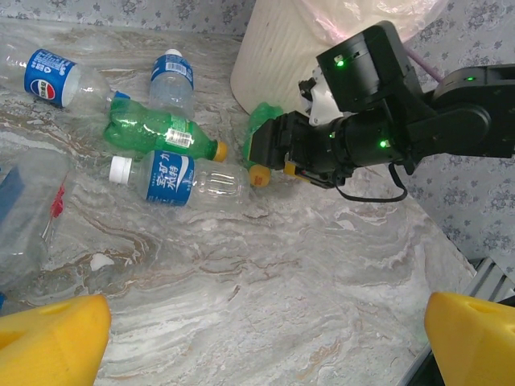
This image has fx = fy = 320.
**Question:** Which object has the smaller distance to the gripper's fingertips, the white cap at (121,164) or the Pepsi-labelled bottle at (74,86)?
(1) the Pepsi-labelled bottle
(2) the white cap
**Answer:** 2

**Question:** Should the robot move its gripper left or right to line up with the green bottle at (137,128)?
(1) right
(2) left
**Answer:** 2

**Question:** Does moving the gripper forward 20 in result in the fingertips stopping short of the green bottle at (137,128)?
(1) No
(2) Yes
**Answer:** 1

